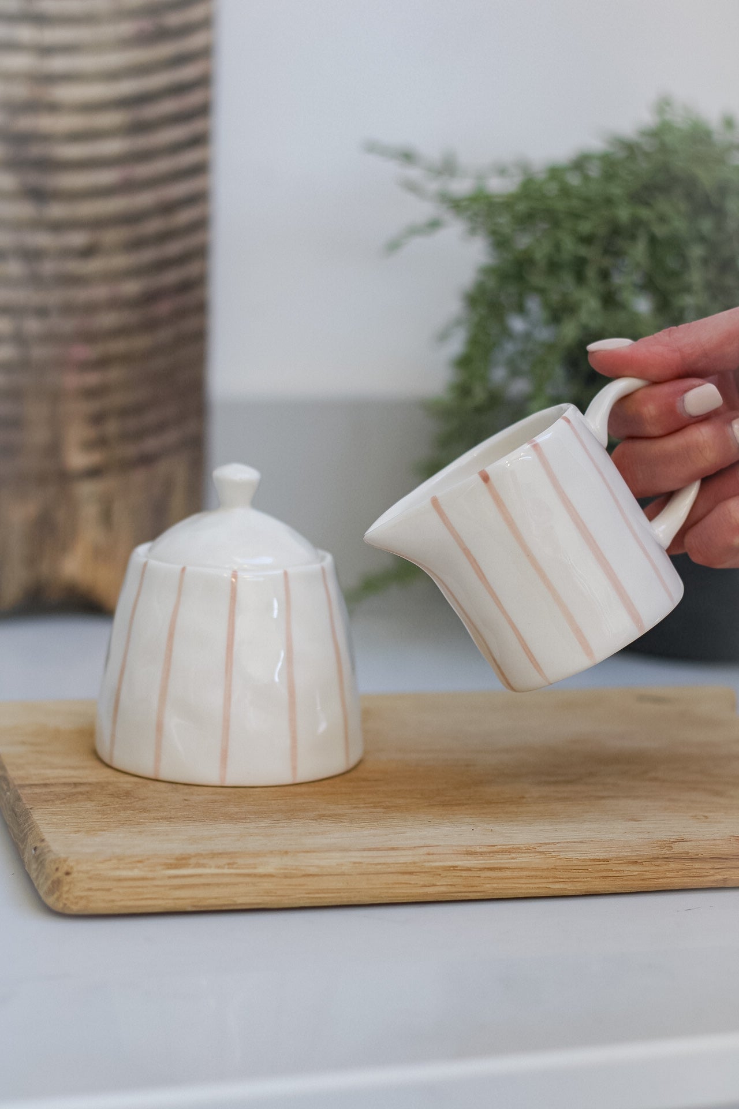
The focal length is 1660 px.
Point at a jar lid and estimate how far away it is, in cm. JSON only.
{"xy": [232, 531], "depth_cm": 55.3}
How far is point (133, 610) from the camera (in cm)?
55.1
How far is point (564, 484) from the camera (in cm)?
50.7
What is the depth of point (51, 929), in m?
0.464
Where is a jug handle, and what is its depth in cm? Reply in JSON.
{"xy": [601, 432], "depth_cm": 53.1}
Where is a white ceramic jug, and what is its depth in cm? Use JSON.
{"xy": [541, 544], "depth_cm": 50.6}
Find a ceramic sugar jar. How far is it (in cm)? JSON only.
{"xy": [231, 654], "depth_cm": 53.3}
